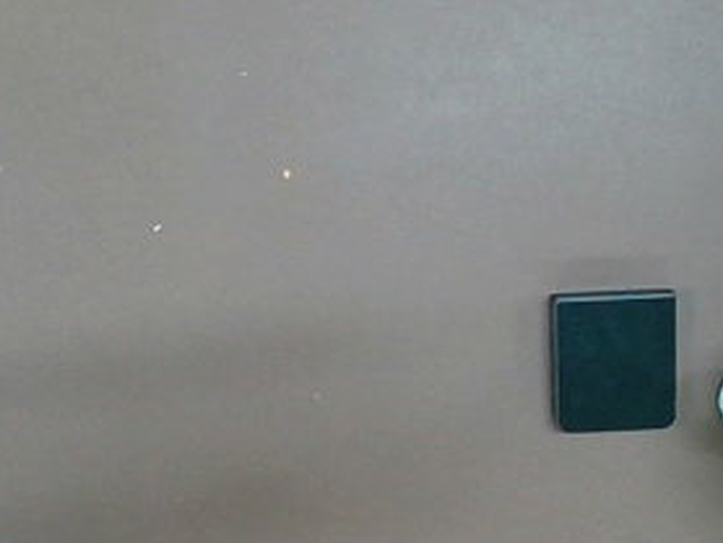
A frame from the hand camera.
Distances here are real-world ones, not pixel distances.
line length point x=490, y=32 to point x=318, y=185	131 millimeters.
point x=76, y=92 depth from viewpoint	596 millimeters.
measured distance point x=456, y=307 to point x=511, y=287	35 millimeters.
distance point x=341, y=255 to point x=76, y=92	180 millimeters.
